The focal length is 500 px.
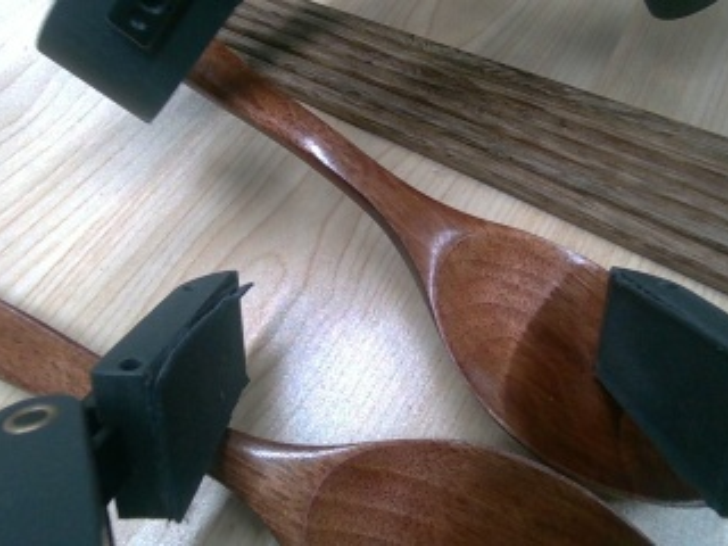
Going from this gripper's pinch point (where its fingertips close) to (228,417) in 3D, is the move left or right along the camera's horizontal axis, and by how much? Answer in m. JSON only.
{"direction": "left", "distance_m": 0.034}

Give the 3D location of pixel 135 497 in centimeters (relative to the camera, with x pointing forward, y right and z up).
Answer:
(6.3, -2.9, -2.9)

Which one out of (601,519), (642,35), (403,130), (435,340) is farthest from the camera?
(642,35)

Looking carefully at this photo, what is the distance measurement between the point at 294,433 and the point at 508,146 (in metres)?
0.089

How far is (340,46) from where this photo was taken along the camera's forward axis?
15.1cm

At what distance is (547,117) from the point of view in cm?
13.4

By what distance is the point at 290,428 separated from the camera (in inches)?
4.01

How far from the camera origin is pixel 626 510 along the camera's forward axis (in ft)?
0.273

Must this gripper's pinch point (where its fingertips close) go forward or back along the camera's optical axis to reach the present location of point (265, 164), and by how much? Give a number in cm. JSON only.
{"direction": "forward", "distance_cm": 2.1}

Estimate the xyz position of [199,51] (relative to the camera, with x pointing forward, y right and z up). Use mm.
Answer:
(90, -30, 40)

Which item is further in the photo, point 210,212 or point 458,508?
point 210,212

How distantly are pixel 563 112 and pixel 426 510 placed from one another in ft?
0.356

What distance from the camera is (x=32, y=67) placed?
15.6 centimetres

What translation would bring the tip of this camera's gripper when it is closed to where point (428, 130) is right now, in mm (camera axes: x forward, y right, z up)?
(20, 7, 46)

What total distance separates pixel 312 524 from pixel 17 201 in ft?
0.373

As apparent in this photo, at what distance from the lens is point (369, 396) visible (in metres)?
0.104

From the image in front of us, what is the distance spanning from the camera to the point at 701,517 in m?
0.083

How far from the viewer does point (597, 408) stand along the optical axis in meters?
0.086

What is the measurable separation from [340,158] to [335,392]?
0.051 metres

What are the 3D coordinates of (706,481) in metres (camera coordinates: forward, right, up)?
(0.066, 0.047, -0.028)

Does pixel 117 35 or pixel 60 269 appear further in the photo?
pixel 60 269

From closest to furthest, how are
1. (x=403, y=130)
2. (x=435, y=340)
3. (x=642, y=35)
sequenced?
(x=435, y=340) → (x=403, y=130) → (x=642, y=35)

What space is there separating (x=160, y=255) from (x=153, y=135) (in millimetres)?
41

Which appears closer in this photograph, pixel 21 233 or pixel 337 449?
pixel 337 449

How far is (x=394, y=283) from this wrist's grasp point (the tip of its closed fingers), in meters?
0.007

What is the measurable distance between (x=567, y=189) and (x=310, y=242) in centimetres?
6.6

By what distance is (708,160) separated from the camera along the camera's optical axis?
0.412 ft
